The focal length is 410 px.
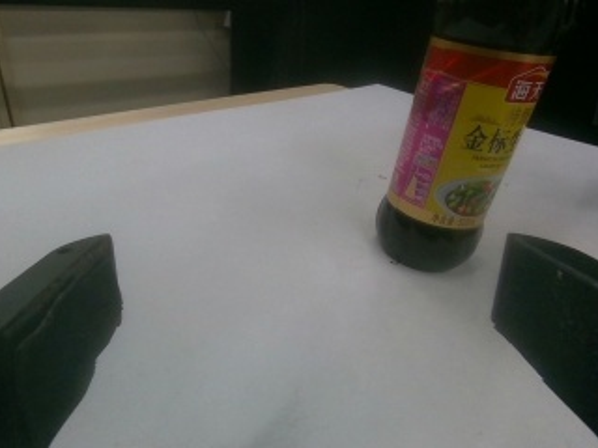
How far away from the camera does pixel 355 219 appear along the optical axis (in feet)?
1.02

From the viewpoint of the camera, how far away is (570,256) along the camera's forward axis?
78mm

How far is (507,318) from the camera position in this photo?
0.296 ft

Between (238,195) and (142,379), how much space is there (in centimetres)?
17.4

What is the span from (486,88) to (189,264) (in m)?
0.18

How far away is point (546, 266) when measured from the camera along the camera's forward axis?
7.7 cm

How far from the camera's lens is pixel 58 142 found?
353 millimetres

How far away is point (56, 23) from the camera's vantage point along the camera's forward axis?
125.4cm

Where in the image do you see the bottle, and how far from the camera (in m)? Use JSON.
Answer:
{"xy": [456, 148], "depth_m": 0.226}

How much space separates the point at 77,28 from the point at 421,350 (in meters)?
1.55

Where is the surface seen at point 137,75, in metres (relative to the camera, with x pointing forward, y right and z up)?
(1.554, -0.640, 0.589)

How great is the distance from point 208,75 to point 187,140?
1.58 m

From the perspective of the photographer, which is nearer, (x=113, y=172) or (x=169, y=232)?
(x=169, y=232)

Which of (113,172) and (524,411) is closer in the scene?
(524,411)

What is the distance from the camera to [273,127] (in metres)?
0.46

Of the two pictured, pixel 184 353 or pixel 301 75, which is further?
pixel 301 75

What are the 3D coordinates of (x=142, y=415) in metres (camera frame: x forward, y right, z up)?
(0.156, -0.062, -0.076)

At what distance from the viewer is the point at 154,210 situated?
0.28m
